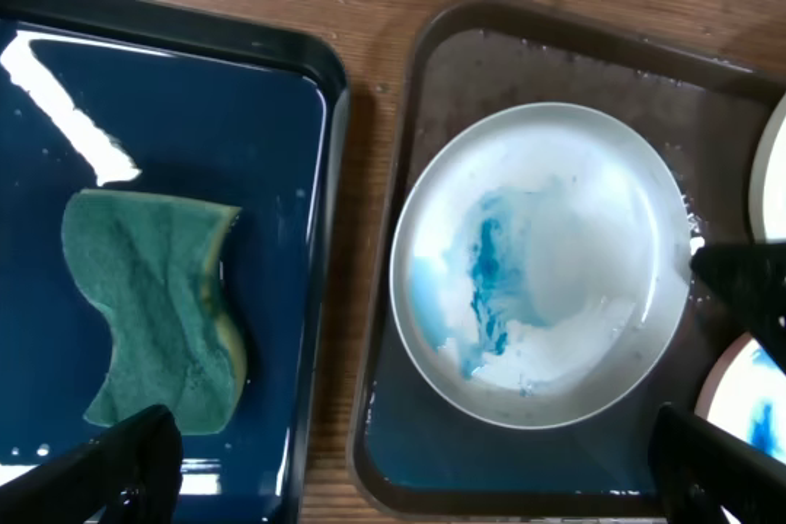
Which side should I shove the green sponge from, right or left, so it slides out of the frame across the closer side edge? Right
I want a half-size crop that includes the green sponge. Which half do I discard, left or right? Right
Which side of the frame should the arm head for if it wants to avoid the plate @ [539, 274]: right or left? Left
